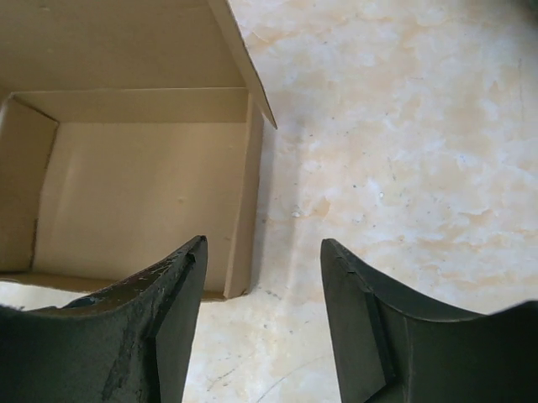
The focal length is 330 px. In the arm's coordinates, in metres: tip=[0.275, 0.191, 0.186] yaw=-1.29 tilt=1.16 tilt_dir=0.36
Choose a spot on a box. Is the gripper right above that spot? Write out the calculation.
Box: at (131, 119)
Spot straight below the gripper: (296, 275)
Gap right in the image: about -0.179 m
Gap up in the image: about 0.171 m
Image right, in the arm's axes = (cos(yaw), sin(yaw)) = (cos(-1.29), sin(-1.29)) = (0.277, -0.961)
Image up, in the arm's axes = (-sin(yaw), cos(yaw)) = (0.961, 0.277)
Move = gap right * image right + gap up * image up = -0.179 * (0.277, -0.961) + 0.171 * (0.961, 0.277) = (0.115, 0.219) m
New position = tip + move = (0.275, 0.191) + (0.115, 0.219) = (0.390, 0.410) m
Distance to move = sqrt(0.115^2 + 0.219^2) = 0.247 m
Lined up (within 0.02 m)? 0.247 >= 0.02, so no
